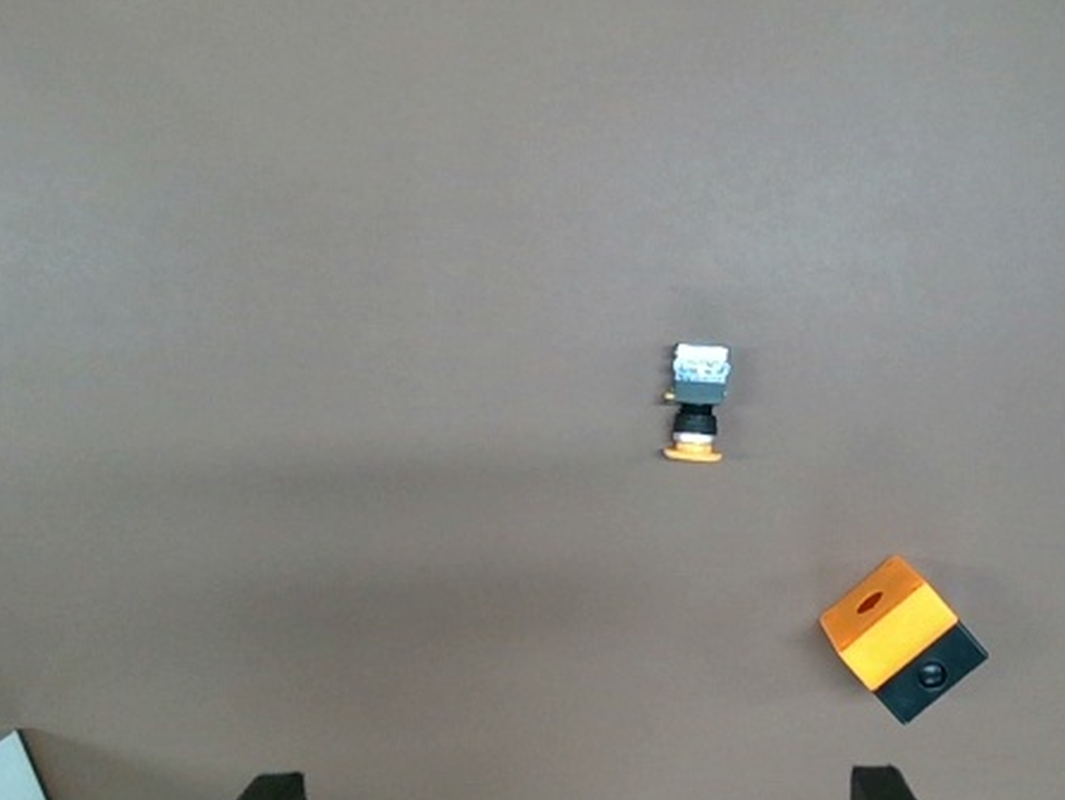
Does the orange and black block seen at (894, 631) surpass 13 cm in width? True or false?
false
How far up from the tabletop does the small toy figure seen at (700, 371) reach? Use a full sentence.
In this pose, the height of the small toy figure seen at (700, 371) is 2.7 cm.
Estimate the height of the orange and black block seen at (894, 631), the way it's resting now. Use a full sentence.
The orange and black block seen at (894, 631) stands 7.6 cm high.
